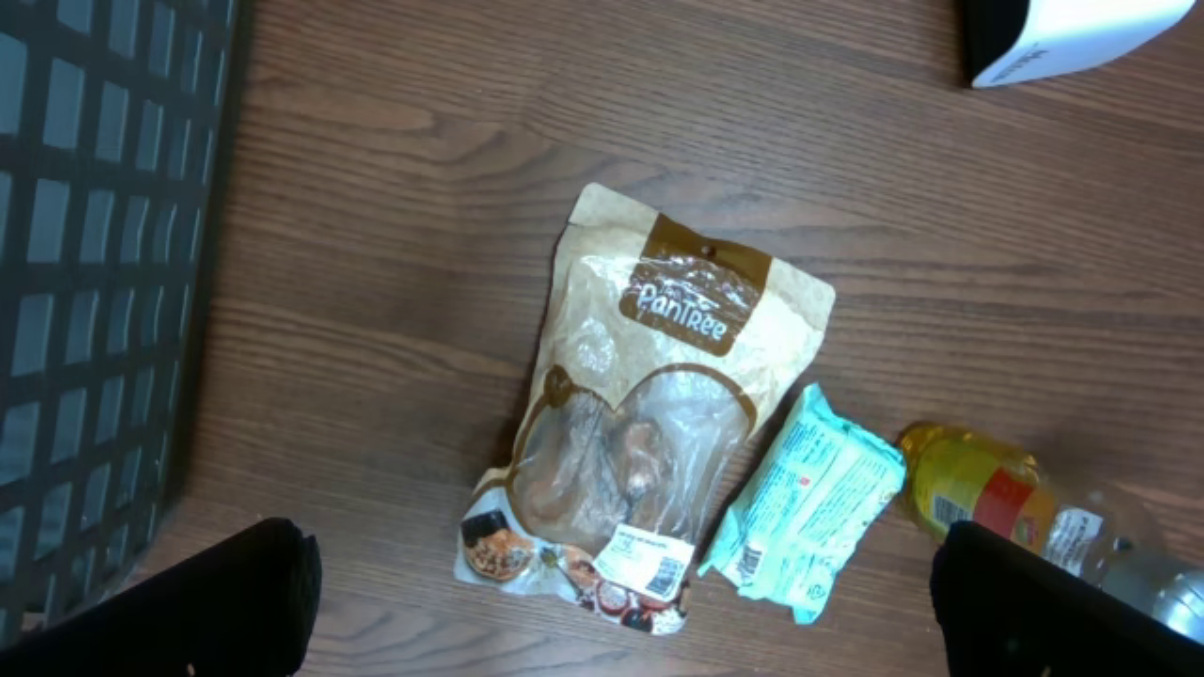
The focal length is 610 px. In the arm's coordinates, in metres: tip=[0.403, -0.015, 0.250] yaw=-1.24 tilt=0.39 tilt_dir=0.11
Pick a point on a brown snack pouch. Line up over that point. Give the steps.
Brown snack pouch: at (687, 318)
Where the gripper would land: (563, 369)
Error right in the picture ≈ 0.067 m
Error up in the picture ≈ 0.027 m
Picture right, in the arm's axes = (cos(yaw), sin(yaw)) = (cos(-1.24), sin(-1.24)) = (0.325, -0.946)
Picture up, in the arm's axes = (-sin(yaw), cos(yaw)) = (0.946, 0.325)
Move = error right · picture right + error up · picture up = 0.067 · (0.325, -0.946) + 0.027 · (0.946, 0.325) = (0.047, -0.055) m
Target = tip + move = (0.403, -0.015) + (0.047, -0.055) = (0.450, -0.070) m
Length of the move = √(0.047² + (-0.055)²) = 0.072 m
Lined up before the move (within 0.02 m)? 0.072 ≥ 0.02, so no
